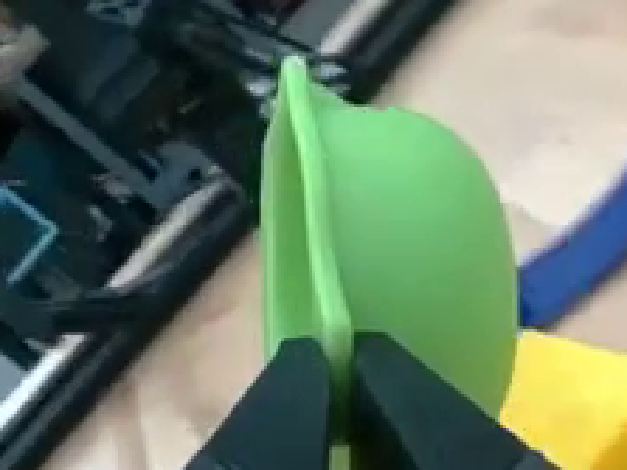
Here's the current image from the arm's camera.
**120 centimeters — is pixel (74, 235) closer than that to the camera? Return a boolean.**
False

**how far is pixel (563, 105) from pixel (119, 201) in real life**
237.2 centimeters.

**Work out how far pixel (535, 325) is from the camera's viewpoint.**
35.1 centimeters.

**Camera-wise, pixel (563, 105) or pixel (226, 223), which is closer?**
Pixel (563, 105).

